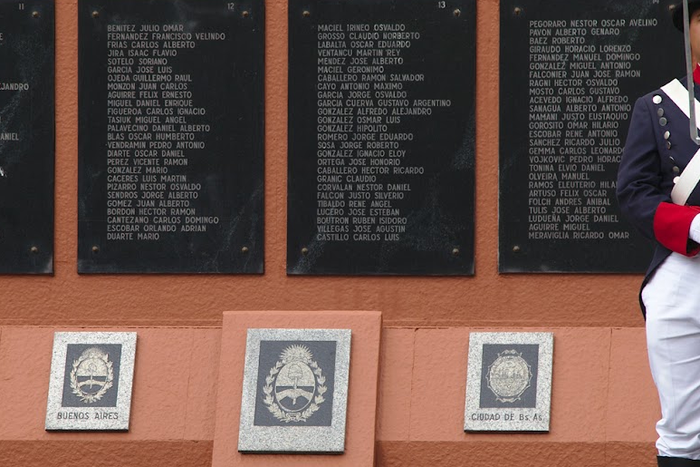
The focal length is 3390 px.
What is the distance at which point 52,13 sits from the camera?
15.6 m

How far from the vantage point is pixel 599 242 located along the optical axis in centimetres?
1509

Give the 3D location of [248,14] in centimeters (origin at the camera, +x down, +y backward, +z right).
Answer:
(-100, -1546, -46)

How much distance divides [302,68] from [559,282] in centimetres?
153

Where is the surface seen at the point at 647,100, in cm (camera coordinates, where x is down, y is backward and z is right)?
(-43, -1091, 96)

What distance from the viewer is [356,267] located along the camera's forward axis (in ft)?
50.5

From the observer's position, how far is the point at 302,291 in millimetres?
15482

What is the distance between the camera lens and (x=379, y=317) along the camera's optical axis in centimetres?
1521

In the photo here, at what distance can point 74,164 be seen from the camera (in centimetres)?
1559

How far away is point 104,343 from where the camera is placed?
50.4 ft

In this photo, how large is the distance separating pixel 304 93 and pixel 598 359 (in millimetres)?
1830

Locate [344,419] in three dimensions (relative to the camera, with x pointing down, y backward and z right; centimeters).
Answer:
(81, -1485, -2)

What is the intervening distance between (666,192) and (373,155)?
4.55m

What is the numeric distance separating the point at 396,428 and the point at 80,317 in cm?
164

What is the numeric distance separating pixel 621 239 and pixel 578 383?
2.23ft

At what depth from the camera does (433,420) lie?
49.1 feet

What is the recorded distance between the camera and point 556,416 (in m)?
14.8

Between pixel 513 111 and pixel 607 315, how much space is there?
1003 millimetres
